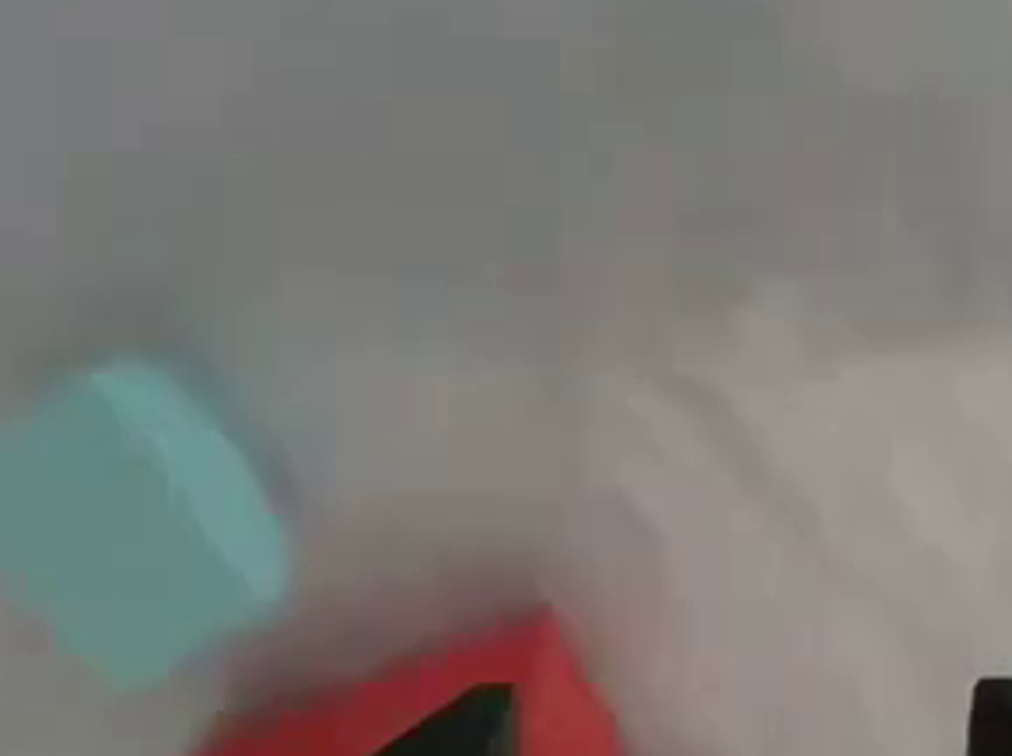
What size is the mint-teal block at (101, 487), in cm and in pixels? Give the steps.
Actual size ≈ 4.4 cm
Opposite edges: (41, 401), (212, 645)
Apparent size = √((212 − 41)² + (645 − 401)²) = 298 px
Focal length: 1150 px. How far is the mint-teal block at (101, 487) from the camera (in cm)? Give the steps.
Distance from the camera = focal length × actual size / apparent size = 1150 × 4.4 / 298 = 17.0 cm
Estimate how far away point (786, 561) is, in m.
0.170
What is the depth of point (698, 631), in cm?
17.6
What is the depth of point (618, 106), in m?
0.141
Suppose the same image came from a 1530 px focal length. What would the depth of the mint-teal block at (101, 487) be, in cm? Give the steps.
Distance from the camera = focal length × actual size / apparent size = 1530 × 4.4 / 298 = 22.6 cm
